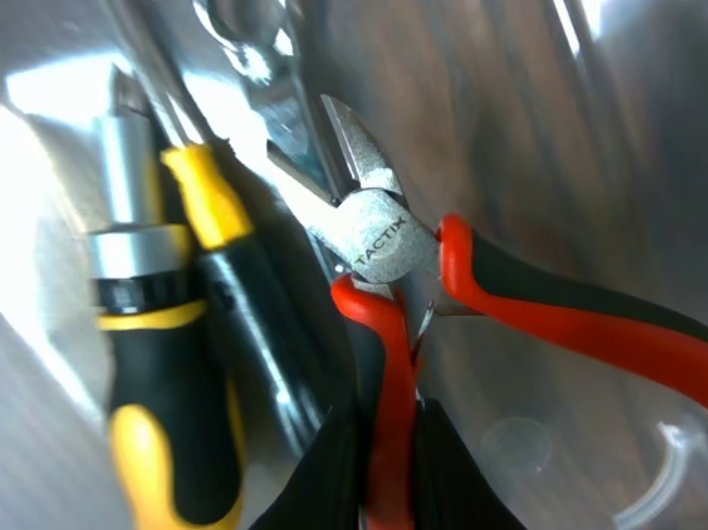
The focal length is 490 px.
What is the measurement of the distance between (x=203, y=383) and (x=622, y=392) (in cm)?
11.6

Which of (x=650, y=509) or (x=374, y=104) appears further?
(x=650, y=509)

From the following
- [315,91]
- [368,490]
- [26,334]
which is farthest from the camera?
[26,334]

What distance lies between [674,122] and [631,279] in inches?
1.63

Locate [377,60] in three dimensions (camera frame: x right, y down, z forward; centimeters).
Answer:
(0.6, -4.9, 11.6)

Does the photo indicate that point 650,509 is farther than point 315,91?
Yes

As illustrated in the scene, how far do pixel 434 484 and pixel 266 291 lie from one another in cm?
6.6

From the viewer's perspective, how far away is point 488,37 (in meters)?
0.11

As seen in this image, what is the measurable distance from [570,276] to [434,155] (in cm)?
4.9

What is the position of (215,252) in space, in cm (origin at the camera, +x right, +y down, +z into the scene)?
(-3.2, -0.3, 11.4)

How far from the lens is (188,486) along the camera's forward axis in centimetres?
11.3

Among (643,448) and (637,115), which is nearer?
(637,115)

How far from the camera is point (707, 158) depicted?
11.8cm

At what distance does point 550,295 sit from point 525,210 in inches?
1.65

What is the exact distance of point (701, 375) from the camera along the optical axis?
85 mm

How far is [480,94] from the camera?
11.7cm

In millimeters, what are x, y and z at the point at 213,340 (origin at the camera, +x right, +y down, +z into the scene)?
(-34, 18, 121)

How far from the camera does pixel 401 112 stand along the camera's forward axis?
0.389 feet

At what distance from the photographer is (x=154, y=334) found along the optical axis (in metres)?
0.11

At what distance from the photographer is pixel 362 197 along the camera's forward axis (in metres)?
0.10

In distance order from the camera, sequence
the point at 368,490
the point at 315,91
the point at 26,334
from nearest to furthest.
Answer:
the point at 368,490
the point at 315,91
the point at 26,334

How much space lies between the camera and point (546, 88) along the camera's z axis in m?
0.12
